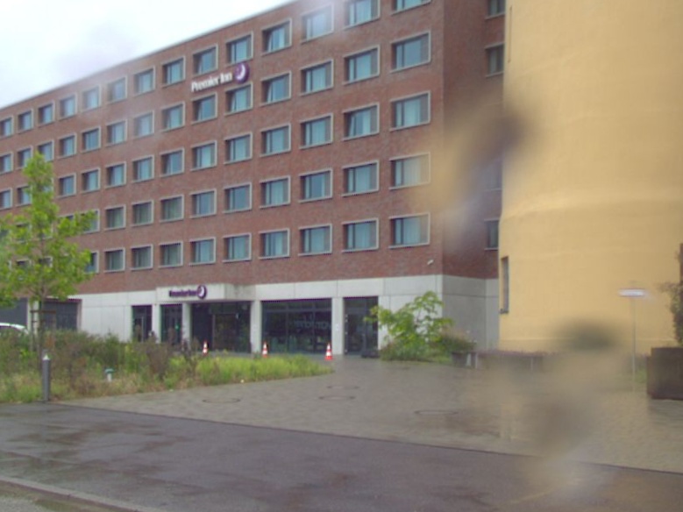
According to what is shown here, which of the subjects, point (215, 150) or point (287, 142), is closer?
point (287, 142)

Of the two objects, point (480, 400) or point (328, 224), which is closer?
point (480, 400)

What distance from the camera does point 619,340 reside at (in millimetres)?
26307

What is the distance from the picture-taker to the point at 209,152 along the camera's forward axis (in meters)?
55.7

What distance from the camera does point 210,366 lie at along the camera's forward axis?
21.0 m

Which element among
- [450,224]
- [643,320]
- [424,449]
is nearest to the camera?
[424,449]

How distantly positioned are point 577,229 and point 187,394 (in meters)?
14.8

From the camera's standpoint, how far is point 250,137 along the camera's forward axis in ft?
175

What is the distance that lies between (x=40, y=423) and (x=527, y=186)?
20.1 m

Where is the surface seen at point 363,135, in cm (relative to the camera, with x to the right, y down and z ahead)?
(112, -625, 4762)

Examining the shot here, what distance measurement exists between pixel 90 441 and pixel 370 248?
36.5 meters

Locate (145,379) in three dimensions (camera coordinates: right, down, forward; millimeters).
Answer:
(-4488, 2726, 19568)

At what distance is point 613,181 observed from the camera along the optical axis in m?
26.9

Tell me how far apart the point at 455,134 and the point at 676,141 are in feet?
63.4

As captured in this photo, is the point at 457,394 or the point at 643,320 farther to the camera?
the point at 643,320

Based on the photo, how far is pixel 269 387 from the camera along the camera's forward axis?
1853cm

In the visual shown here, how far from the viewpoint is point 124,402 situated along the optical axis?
15.7 m

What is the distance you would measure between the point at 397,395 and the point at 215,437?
6.23 metres

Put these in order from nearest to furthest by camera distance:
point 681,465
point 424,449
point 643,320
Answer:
1. point 681,465
2. point 424,449
3. point 643,320

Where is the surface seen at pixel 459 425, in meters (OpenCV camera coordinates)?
(1.69, 2.38, 12.62)

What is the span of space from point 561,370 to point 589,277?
128 inches

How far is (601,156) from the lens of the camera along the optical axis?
27.2 m

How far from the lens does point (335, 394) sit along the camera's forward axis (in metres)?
17.3
